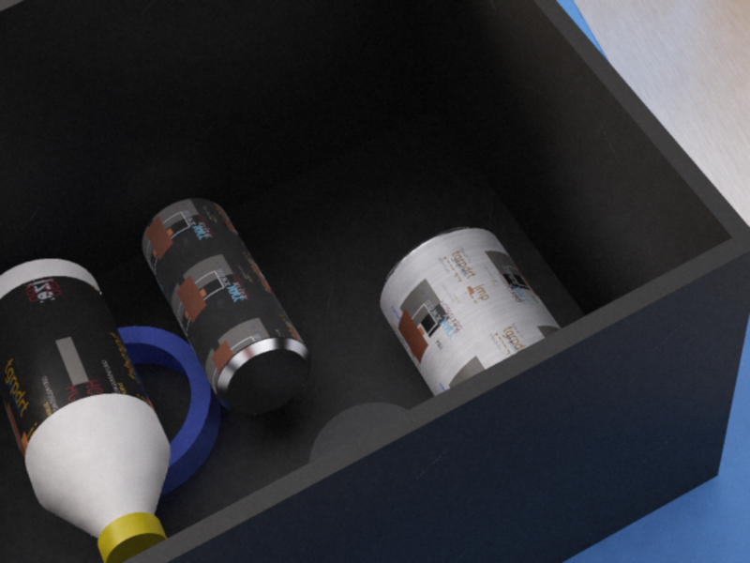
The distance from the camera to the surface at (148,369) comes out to 0.774 m.
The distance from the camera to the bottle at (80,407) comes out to 0.639 m.
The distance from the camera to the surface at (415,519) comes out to 0.553 m.
